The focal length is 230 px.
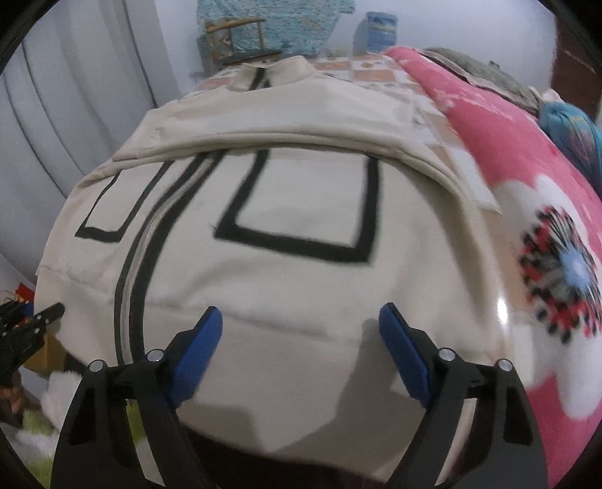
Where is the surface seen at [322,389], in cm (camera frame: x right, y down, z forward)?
(1.3, 7.6, 10.7)

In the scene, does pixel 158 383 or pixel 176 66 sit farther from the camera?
pixel 176 66

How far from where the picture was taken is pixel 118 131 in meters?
1.05

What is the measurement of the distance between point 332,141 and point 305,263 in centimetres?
13.2

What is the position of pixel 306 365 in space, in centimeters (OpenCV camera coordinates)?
(0.5, 6.5, 11.7)

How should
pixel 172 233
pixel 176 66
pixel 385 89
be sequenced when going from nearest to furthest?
pixel 172 233 < pixel 385 89 < pixel 176 66

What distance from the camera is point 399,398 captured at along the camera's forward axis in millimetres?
96

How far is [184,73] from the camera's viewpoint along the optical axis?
1320 millimetres

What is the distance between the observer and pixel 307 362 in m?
0.12

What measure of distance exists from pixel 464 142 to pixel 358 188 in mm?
186

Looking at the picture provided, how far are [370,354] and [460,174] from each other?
0.600ft

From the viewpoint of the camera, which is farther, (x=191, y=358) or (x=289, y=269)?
(x=289, y=269)

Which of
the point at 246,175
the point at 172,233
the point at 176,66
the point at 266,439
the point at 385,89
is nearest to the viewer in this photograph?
the point at 266,439

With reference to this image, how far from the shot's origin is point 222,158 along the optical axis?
0.23 m

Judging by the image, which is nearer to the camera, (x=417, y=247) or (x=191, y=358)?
(x=191, y=358)

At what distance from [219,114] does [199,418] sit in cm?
34.4

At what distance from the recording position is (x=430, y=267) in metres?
0.13

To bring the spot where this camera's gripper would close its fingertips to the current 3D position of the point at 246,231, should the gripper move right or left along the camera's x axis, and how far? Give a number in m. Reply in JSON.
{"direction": "left", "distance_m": 0.039}

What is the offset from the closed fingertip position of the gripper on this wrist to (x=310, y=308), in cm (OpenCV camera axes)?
(0.6, -0.1, 0.1)

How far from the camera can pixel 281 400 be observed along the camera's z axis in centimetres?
10.5

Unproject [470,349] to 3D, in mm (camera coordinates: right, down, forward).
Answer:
(97, 58, 94)

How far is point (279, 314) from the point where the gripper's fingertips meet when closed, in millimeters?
12

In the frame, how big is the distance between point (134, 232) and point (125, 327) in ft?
0.30

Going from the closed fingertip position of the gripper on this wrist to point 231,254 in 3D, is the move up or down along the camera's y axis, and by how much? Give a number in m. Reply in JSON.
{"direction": "up", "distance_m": 0.032}

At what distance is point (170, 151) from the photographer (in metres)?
0.24

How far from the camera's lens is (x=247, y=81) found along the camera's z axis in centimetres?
33.3

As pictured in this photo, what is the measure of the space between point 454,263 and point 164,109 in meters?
0.51
